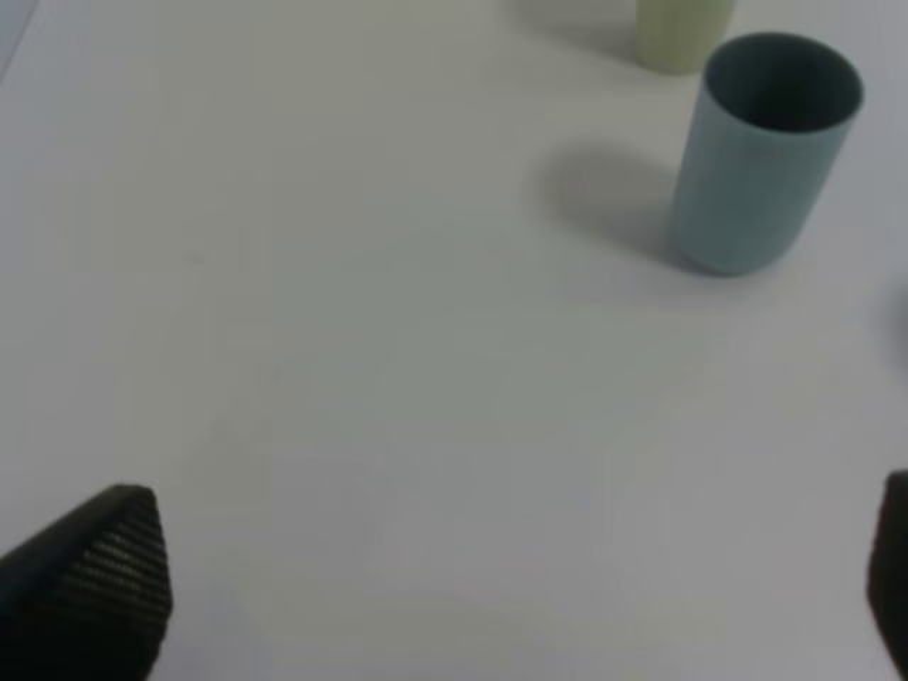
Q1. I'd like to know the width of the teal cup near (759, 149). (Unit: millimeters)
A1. 67 mm

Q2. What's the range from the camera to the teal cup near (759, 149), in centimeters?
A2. 38.3 cm

